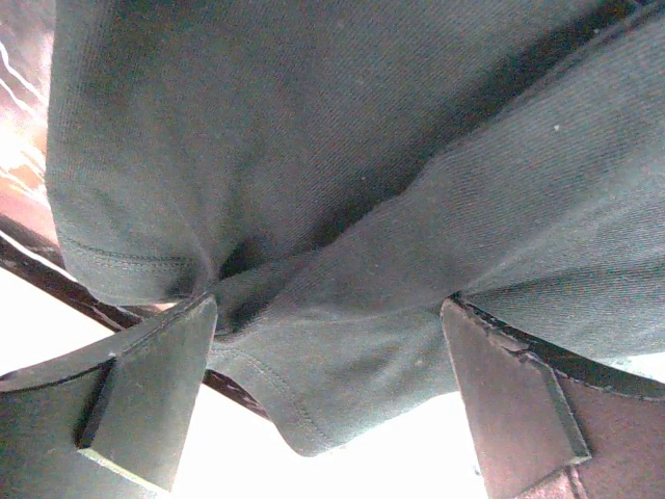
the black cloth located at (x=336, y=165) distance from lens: 4.8 inches.
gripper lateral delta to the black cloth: Right 0.1 inches.
